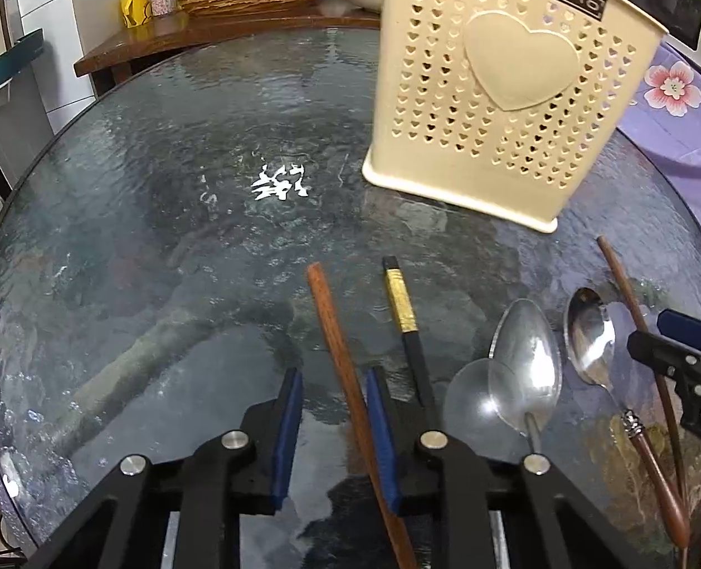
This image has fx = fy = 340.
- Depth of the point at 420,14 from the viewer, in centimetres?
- ~11.5 cm
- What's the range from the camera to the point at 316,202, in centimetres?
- ~19.5 cm
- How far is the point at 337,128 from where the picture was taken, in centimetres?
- ~24.9 cm
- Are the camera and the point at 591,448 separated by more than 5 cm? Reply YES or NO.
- YES
